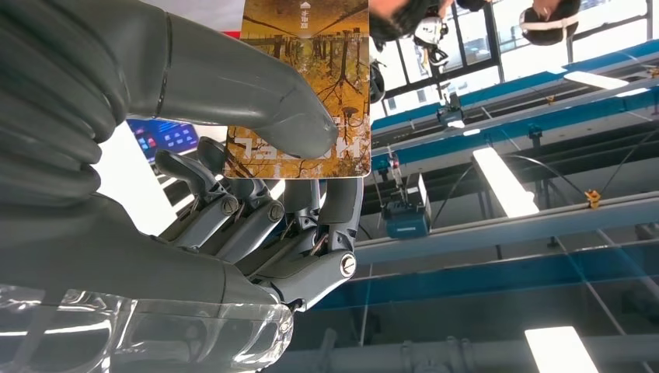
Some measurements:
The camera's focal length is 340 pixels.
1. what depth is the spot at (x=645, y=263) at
Estimated at 175.8 cm.
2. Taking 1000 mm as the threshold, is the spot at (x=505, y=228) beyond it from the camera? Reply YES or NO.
YES
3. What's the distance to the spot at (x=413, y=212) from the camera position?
201.9 cm, roughly.
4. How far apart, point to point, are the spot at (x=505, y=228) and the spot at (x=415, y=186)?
57.7 cm
